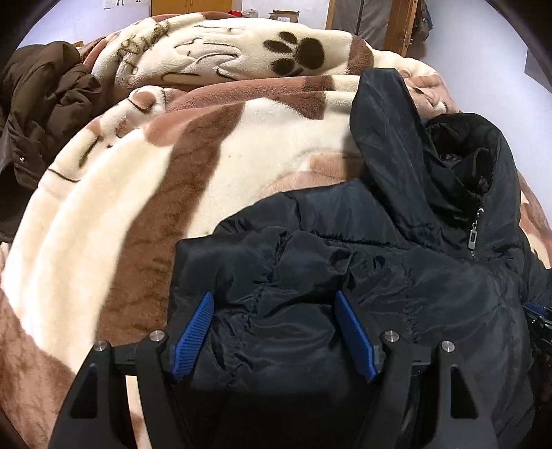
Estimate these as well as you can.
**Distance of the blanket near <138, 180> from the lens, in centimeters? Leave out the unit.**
18.8

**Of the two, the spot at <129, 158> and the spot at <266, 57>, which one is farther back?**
spot at <266, 57>

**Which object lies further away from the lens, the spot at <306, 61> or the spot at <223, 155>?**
spot at <306, 61>

